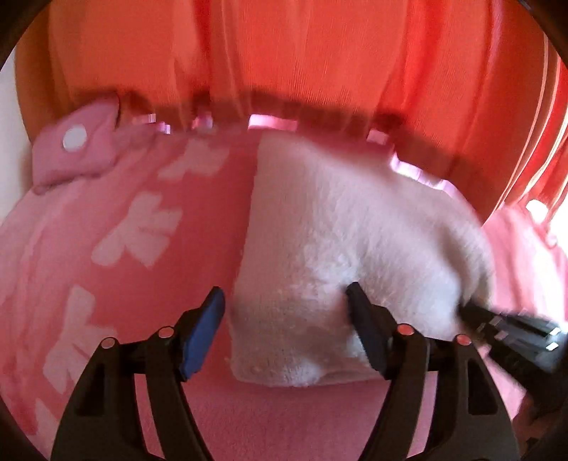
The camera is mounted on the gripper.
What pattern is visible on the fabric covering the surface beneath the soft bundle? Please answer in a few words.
Large, pale floral shapes
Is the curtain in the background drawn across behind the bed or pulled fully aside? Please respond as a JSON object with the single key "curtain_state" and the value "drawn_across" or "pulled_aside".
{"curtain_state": "drawn_across"}
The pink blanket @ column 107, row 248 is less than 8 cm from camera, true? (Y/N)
N
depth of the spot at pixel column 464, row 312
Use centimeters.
That's 12.9 cm.
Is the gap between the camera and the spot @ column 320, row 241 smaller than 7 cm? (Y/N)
N
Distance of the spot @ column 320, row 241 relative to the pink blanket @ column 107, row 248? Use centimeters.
Roughly 22.6 cm.
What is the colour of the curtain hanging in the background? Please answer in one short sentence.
The curtain is orange-red.
